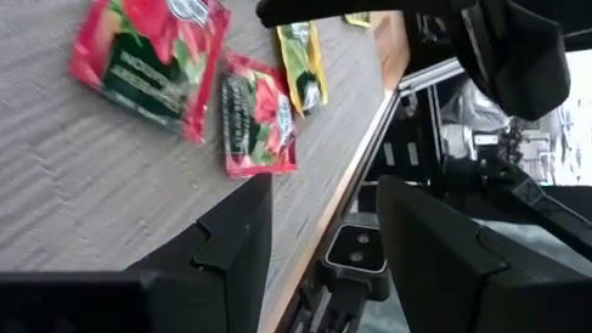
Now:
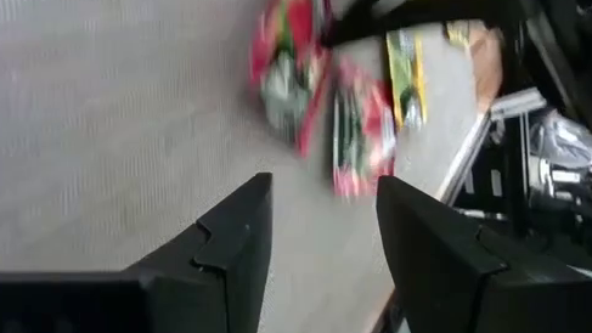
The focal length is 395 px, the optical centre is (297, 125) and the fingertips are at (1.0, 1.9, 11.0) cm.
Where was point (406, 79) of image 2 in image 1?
[302, 64]
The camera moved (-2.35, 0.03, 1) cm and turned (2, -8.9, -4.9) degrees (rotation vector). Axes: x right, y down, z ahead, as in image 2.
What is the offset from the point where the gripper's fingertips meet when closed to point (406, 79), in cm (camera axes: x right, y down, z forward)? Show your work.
Match in image 1: (302, 64)
Lens distortion: small
Corrected for the turn = (302, 64) rotated by (-2, 8.9, 4.9) degrees = (368, 81)
Shift in x = 368 − 406 = -38 px
Pixels from centre = 368 − 297 = 71 px
Depth = (focal length × move right − pixels from centre × move ahead) / shift = (395 × (-2.35) − 71 × 1) / (-38) = (-928.25 − 71) / (-38) = -999.25 / (-38) = 26.3 cm
Right of the camera = (x − centre x) × depth / focal length = (406 − 297) × 26.3 / 395 = 7.3 cm
Down from the camera = (y − centre y) × depth / focal length = (79 − 125) × 26.3 / 395 = -3.1 cm
From the fingertips = (right, down, depth) − fingertips = (7.3, -3.1, 26.3) − (1.0, 1.9, 11.0) = (6.3, -5.0, 15.3) cm
Would closing now pinch that exact spot? no
